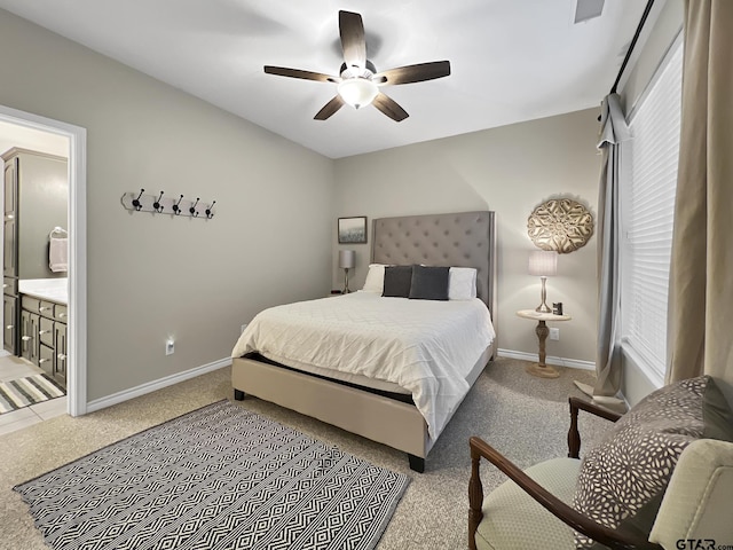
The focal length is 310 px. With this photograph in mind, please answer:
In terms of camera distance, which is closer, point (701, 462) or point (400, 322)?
point (701, 462)

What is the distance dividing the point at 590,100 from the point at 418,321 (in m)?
2.85

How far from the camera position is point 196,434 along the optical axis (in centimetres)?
211

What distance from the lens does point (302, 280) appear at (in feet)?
14.5

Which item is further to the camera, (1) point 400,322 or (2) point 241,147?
(2) point 241,147

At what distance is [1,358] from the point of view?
3627 millimetres

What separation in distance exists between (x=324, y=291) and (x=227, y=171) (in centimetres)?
223

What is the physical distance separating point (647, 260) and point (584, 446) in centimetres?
135

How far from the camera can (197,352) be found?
316 centimetres

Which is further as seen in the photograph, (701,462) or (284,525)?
(284,525)

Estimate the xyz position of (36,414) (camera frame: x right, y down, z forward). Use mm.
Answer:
(-2530, 1066, 2395)

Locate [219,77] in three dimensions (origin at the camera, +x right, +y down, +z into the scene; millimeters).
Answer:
(-1276, -1713, 2711)

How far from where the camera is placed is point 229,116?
11.0ft

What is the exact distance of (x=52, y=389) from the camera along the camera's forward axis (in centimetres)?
285

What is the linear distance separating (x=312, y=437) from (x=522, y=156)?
355 cm

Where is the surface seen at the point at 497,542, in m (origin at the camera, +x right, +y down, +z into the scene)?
(0.38, 0.78, 0.92)

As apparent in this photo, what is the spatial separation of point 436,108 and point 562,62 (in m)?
1.12

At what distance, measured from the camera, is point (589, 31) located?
2.12 metres

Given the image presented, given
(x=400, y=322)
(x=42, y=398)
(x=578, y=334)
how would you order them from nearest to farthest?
1. (x=400, y=322)
2. (x=42, y=398)
3. (x=578, y=334)

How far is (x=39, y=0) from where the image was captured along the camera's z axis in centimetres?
191

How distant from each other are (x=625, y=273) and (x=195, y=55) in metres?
3.89

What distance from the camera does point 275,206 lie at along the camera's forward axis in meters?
3.94

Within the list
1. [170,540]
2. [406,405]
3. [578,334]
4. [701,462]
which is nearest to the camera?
[701,462]
